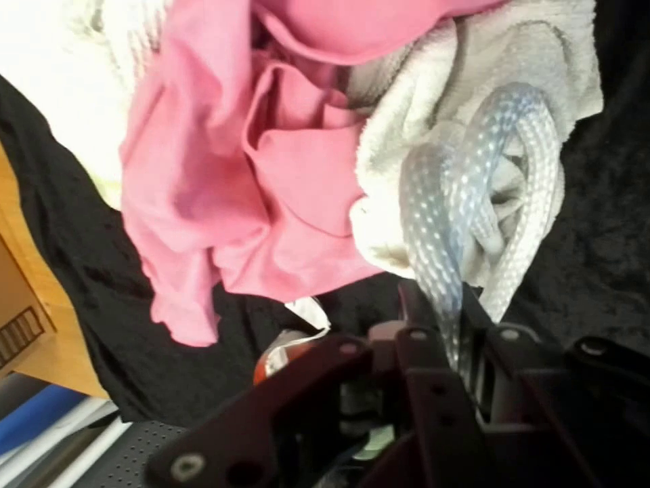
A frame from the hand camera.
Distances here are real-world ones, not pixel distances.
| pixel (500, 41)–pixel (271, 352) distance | 26.1 cm |
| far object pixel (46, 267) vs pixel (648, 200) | Pixel (46, 267) |
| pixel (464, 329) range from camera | 14.1 cm |
